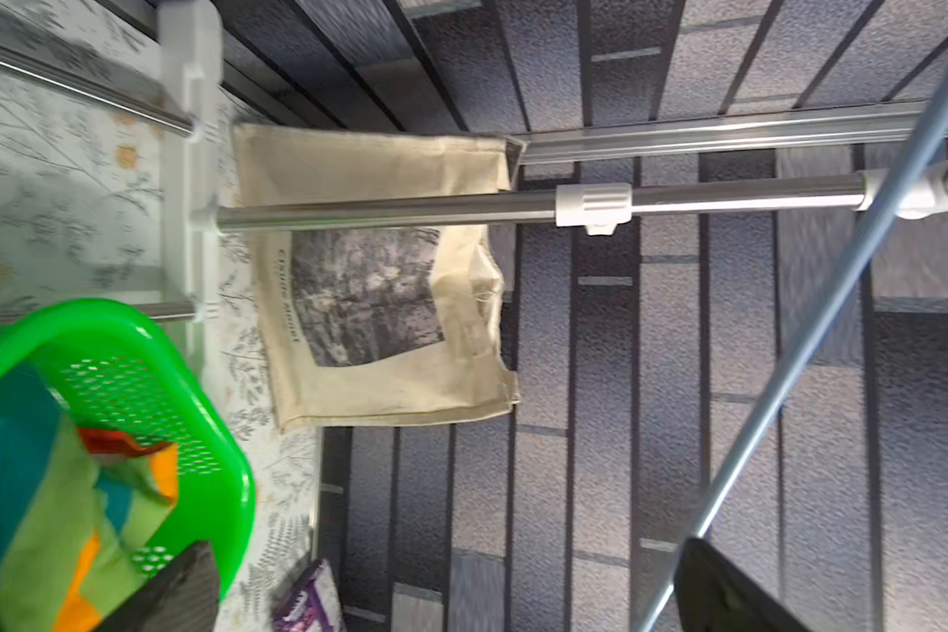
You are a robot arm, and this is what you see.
Any green perforated plastic basket in view? Return a boolean.
true

